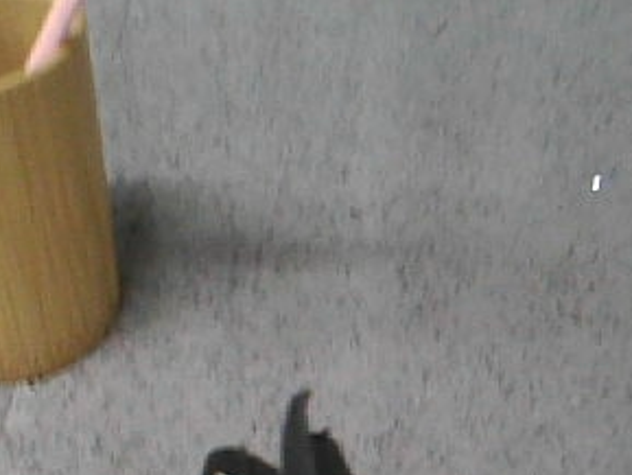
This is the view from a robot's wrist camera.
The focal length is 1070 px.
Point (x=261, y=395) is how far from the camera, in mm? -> 390
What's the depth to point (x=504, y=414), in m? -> 0.386
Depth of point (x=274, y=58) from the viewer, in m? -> 0.547
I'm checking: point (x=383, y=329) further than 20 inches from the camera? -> no
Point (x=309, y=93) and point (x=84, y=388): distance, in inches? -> 8.0
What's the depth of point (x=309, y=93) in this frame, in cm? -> 52.7
